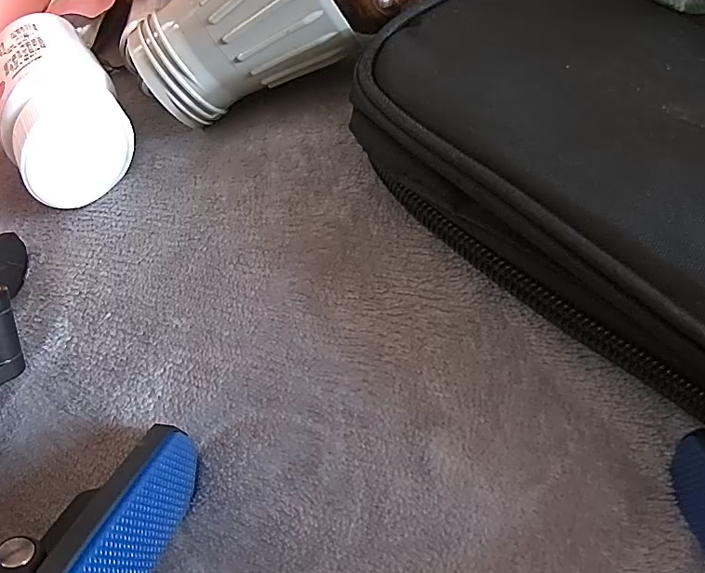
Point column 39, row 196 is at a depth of 154 mm.
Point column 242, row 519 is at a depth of 105 mm.
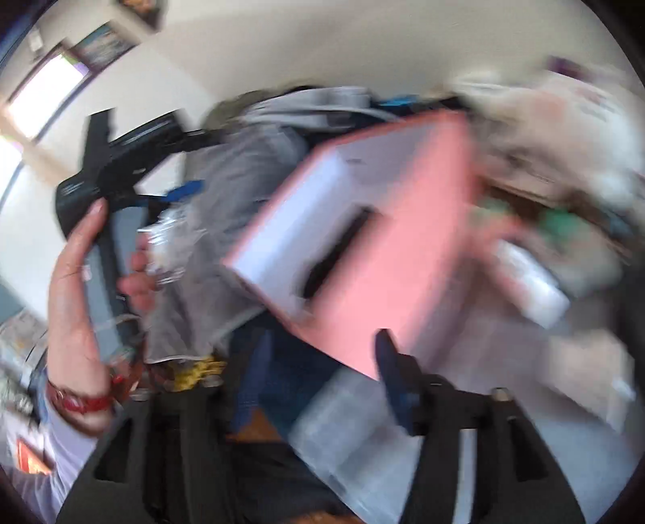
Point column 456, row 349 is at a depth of 200 mm.
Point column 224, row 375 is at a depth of 82 mm.
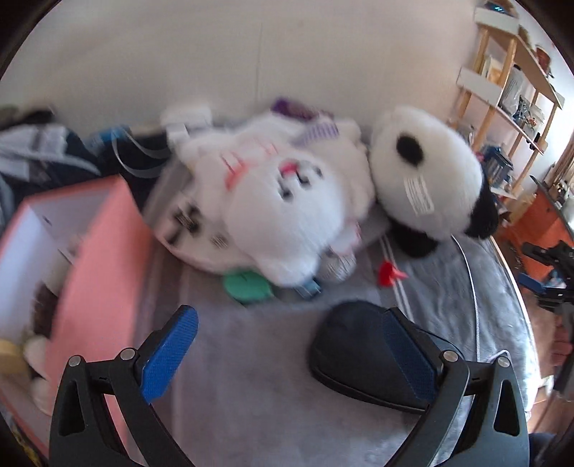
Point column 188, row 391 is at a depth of 192 mm.
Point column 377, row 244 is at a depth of 335 mm.
